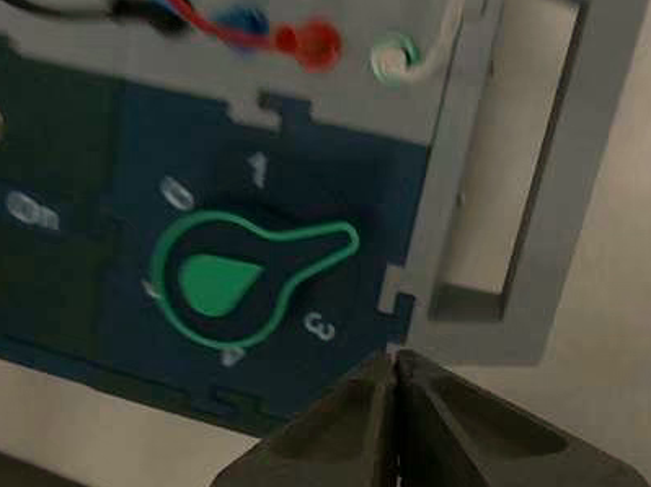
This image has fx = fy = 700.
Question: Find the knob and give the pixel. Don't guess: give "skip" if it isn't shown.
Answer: (230, 280)

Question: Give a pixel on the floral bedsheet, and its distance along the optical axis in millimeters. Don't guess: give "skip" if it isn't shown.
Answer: skip

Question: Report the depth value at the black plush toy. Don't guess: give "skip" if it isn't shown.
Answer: skip

